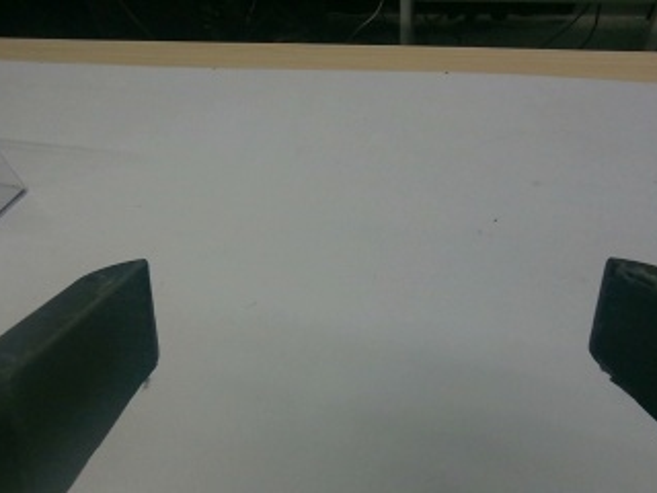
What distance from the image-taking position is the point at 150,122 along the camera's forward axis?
0.34m

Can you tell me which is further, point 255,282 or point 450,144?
point 450,144

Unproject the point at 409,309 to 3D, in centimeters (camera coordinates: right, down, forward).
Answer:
(3.7, 2.8, 20.3)

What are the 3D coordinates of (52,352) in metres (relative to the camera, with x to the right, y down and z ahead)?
(-0.038, 0.015, 0.061)

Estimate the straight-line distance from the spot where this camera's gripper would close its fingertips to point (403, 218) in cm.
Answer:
13.5

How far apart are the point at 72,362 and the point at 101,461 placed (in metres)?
0.14

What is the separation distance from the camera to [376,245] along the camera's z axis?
231mm

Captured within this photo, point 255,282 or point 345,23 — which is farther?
point 345,23

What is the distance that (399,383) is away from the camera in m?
0.18

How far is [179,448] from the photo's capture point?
0.563 feet

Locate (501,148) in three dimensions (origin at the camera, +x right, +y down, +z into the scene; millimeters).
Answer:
(106, -60, 271)

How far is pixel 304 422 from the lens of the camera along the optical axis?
0.569 feet

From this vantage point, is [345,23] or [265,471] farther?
[345,23]

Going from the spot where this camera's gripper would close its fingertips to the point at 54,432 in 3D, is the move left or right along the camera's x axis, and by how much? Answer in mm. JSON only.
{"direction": "left", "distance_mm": 47}

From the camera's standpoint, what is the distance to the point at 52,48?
0.53 metres

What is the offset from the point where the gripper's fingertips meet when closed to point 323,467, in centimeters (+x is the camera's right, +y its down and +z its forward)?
(-1.1, 7.4, 4.9)

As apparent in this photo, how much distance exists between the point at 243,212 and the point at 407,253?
9.8 centimetres

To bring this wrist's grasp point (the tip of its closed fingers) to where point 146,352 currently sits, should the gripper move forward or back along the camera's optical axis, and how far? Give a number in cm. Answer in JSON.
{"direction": "back", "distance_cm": 2.9}

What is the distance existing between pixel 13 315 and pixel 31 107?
0.24m

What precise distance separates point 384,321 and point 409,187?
0.297ft

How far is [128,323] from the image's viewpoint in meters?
0.08

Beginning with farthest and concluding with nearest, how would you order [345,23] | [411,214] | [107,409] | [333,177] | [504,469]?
[345,23], [333,177], [411,214], [504,469], [107,409]

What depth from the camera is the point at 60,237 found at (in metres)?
0.26

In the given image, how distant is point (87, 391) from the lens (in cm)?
6.8

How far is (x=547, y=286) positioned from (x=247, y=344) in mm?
138

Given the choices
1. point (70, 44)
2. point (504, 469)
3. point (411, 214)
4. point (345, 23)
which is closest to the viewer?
point (504, 469)

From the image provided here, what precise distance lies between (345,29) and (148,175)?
1654 mm
